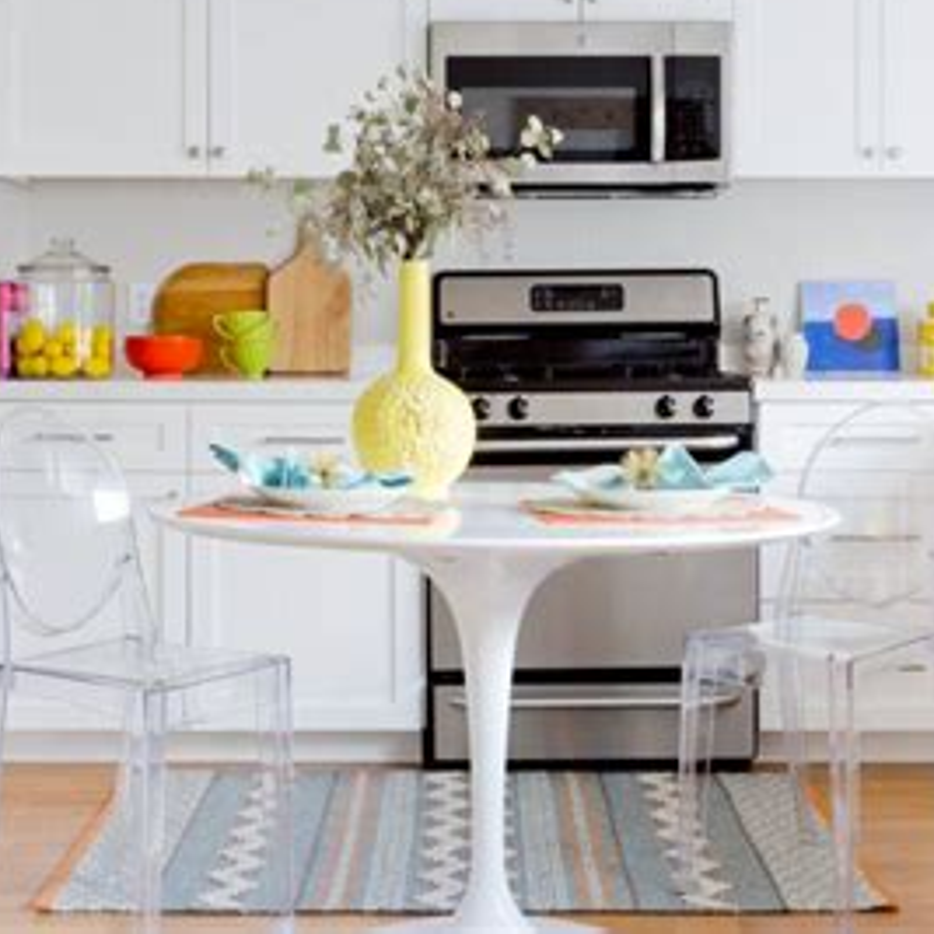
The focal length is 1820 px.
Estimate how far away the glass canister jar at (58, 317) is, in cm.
451.6
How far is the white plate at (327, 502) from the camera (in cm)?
263.1
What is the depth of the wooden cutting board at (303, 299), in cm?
468.8
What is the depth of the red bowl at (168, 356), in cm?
446.1
